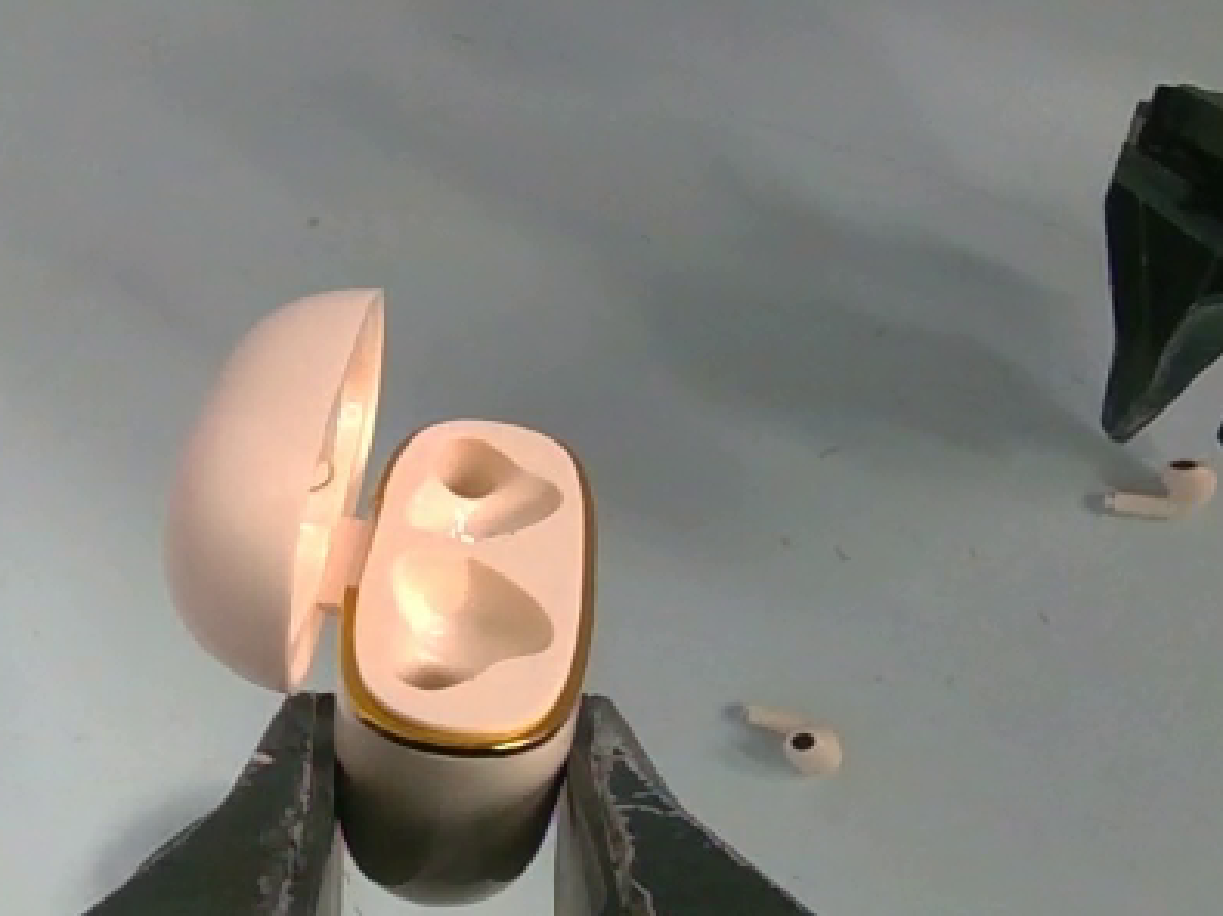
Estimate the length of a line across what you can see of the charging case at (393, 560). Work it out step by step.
Physical size ≈ 5.0 cm
Edge pixels: (239, 343), (555, 787)
Apparent size = √((555 - 239)² + (787 - 343)²) = 545 px
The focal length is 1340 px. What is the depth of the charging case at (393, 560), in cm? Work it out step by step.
Distance = focal length × physical size / apparent size = 1340 × 5.0 / 545 = 12.3 cm
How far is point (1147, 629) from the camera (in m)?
0.399
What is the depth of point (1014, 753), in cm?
38.8
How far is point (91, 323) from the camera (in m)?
0.502
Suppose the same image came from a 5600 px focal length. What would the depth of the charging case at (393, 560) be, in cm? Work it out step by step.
Distance = focal length × physical size / apparent size = 5600 × 5.0 / 545 = 51.4 cm
